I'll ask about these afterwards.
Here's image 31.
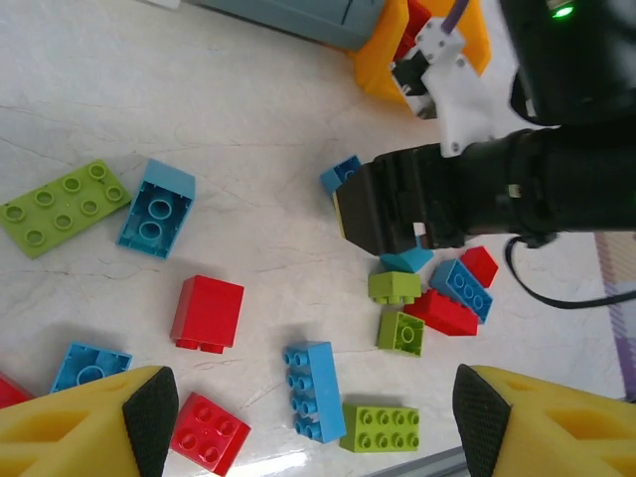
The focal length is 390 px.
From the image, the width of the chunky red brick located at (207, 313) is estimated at 3.9 cm.
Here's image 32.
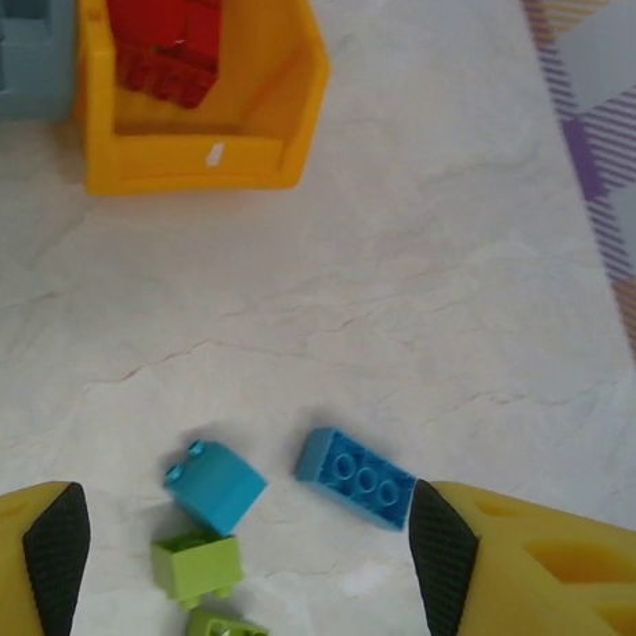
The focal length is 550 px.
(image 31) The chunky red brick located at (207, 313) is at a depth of 23.2 cm.
